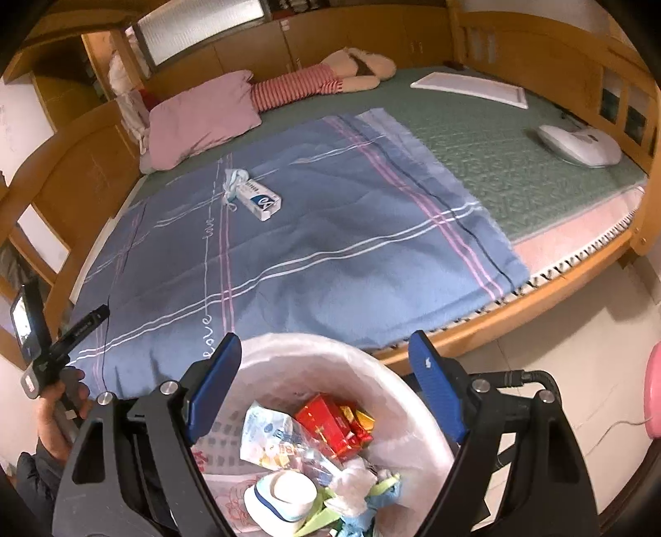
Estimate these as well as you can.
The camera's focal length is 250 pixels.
deeper of the trash bin at pixel column 413, row 397 and the spot at column 323, row 313:
spot at column 323, row 313
more remote of the spot at column 306, row 61 and the spot at column 167, row 406:
spot at column 306, row 61
farthest of the spot at column 287, row 348 and the spot at column 405, row 348:
spot at column 405, row 348
range to the spot at column 200, row 409 (inches):
2.6
viewer distance to the spot at column 412, row 97 (inches):
28.5
